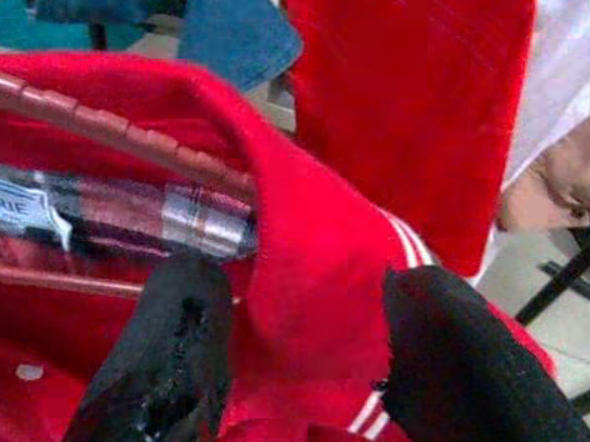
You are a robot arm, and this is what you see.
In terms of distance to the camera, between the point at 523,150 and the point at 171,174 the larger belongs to the point at 523,150.
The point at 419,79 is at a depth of 49.9 cm.
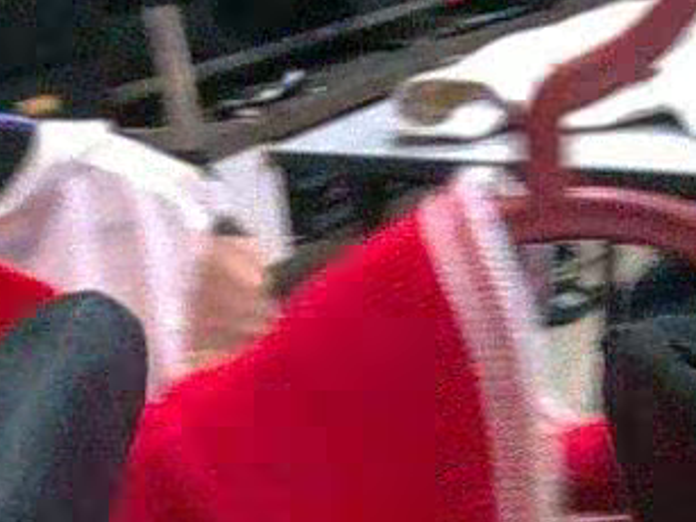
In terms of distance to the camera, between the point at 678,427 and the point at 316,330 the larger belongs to the point at 316,330.
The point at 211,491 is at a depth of 14.1 cm.
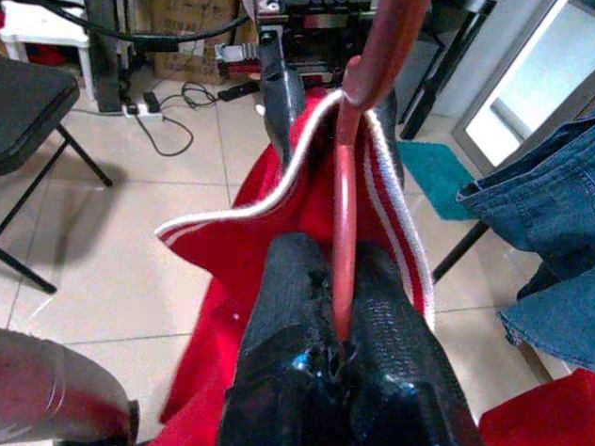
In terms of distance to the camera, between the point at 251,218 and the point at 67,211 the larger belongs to the point at 67,211.
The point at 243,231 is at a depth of 10.8 cm.
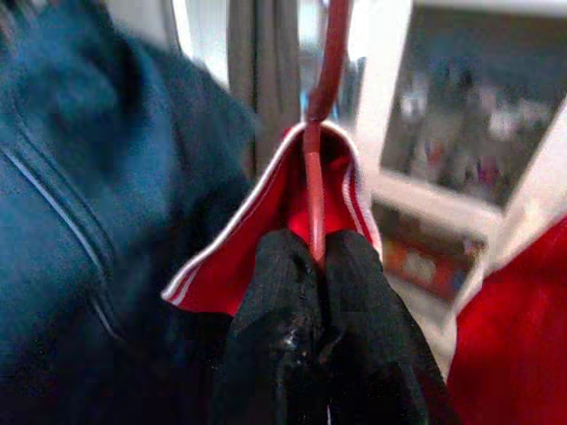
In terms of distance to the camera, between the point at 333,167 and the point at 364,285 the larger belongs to the point at 333,167.
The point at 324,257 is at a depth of 8.5 cm.
